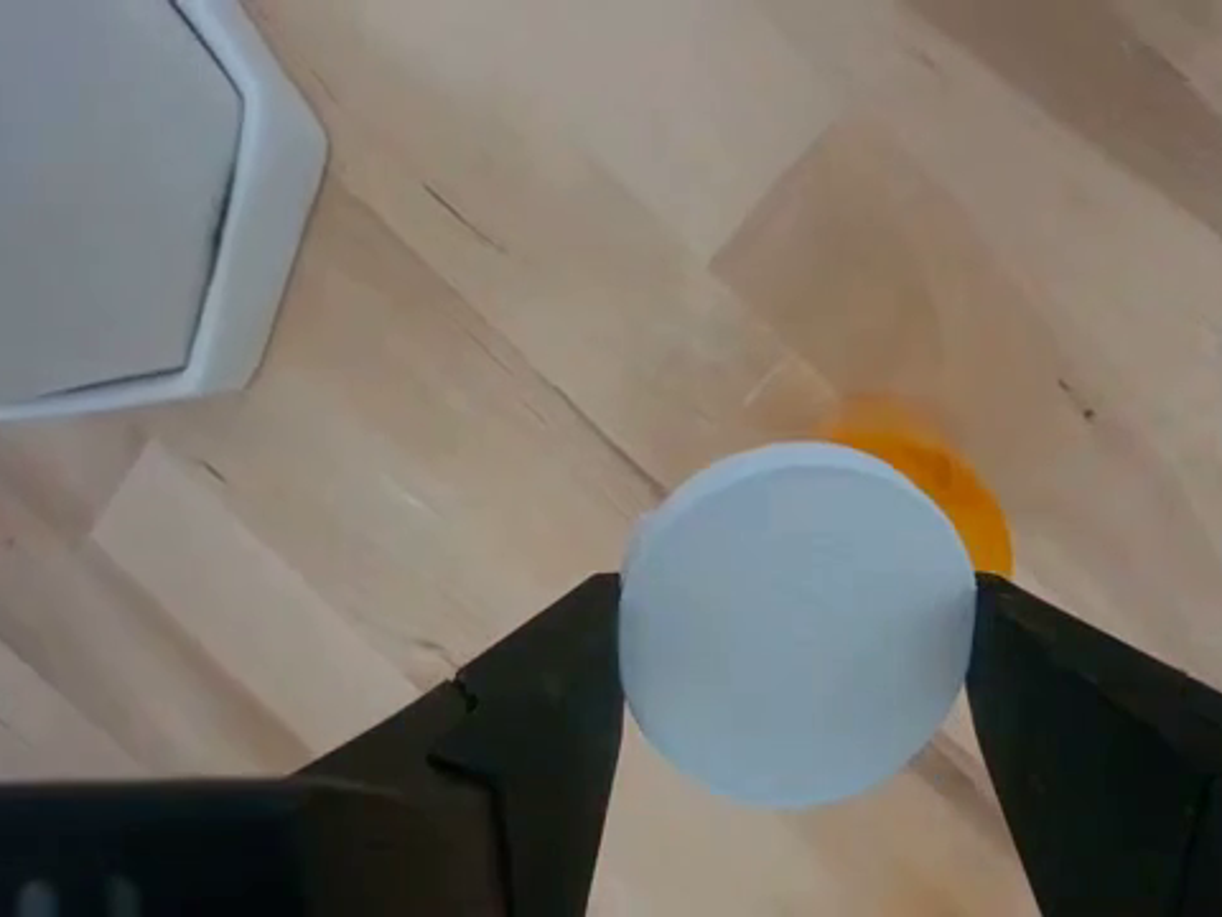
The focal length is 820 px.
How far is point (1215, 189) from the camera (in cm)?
16.7
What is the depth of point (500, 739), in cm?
6.3
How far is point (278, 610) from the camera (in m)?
0.229
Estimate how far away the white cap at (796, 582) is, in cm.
10.4
